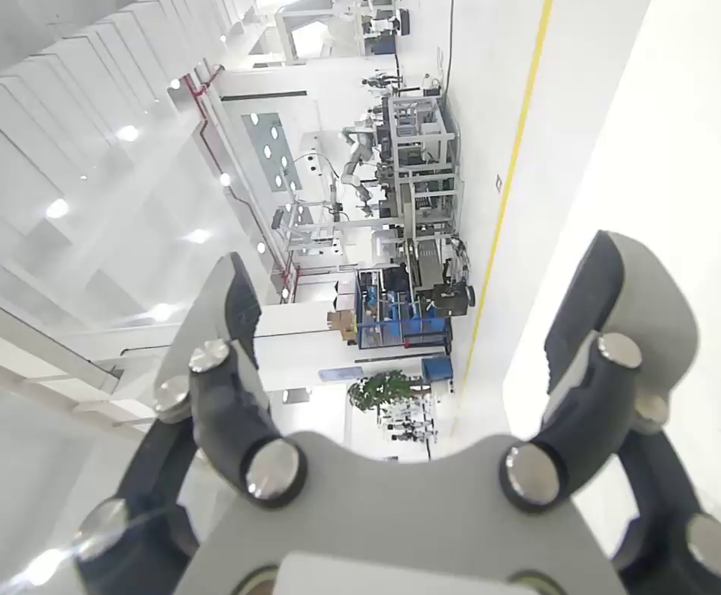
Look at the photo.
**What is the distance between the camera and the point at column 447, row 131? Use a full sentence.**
Relative to the camera, the point at column 447, row 131 sits at a depth of 3.54 meters.

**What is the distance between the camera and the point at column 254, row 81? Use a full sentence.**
Relative to the camera, the point at column 254, row 81 sits at a depth of 5.26 meters.

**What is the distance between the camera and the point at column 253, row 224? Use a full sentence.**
Relative to the camera, the point at column 253, row 224 sits at a depth of 6.48 meters.

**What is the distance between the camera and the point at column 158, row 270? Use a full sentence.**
Relative to the camera, the point at column 158, row 270 sits at a depth of 4.51 meters.

